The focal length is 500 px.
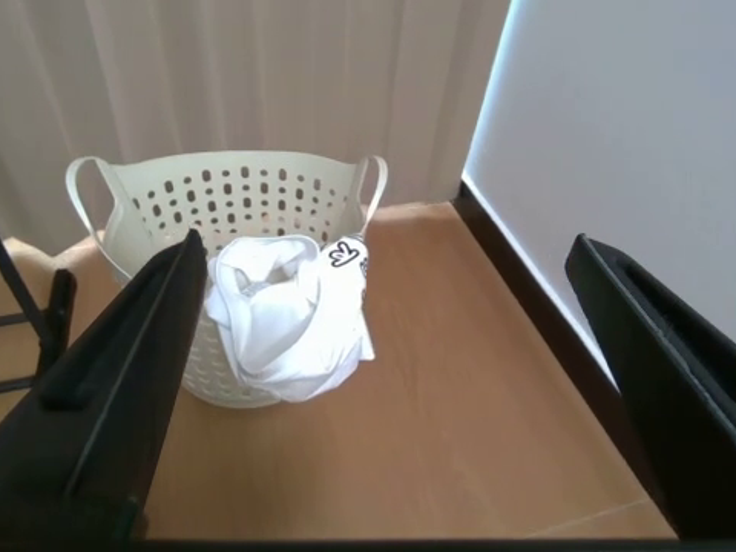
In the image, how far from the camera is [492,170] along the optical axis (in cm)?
115.6

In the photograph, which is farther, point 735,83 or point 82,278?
point 82,278

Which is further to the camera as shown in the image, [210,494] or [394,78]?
[394,78]

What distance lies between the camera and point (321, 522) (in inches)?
29.65

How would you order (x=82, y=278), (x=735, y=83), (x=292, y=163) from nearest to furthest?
1. (x=735, y=83)
2. (x=292, y=163)
3. (x=82, y=278)

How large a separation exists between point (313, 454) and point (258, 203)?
1.541ft

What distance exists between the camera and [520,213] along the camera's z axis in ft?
3.547

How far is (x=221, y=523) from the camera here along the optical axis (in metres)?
0.739

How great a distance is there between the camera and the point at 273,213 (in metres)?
0.970

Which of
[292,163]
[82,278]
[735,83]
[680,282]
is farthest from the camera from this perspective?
[82,278]

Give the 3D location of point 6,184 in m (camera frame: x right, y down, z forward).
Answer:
(-0.705, -0.178, 0.944)

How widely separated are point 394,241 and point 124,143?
2.080 ft

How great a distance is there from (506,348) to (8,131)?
1032 mm

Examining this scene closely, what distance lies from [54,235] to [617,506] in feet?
3.938

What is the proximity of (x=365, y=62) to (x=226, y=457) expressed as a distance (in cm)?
77.3

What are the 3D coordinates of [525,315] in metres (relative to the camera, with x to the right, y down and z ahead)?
(0.337, 0.085, 1.079)

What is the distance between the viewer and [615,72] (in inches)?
30.35

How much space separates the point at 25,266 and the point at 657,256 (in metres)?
1.241

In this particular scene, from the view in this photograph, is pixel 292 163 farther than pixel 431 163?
No

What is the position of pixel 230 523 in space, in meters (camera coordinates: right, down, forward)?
(-0.206, 0.374, 0.740)

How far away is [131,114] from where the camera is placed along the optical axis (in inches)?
36.63

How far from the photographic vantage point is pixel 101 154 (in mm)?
980

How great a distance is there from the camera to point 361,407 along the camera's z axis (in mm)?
897
